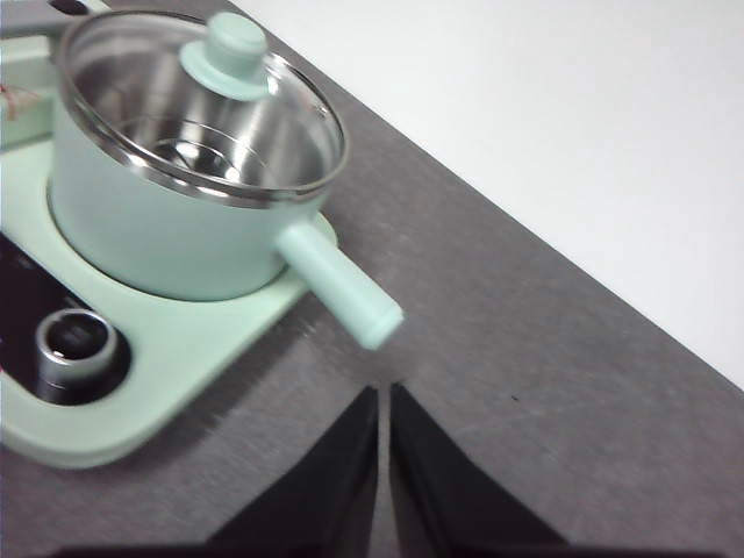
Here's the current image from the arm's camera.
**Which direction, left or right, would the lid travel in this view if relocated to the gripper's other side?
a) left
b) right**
b) right

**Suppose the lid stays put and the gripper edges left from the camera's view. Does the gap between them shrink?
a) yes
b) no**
a) yes

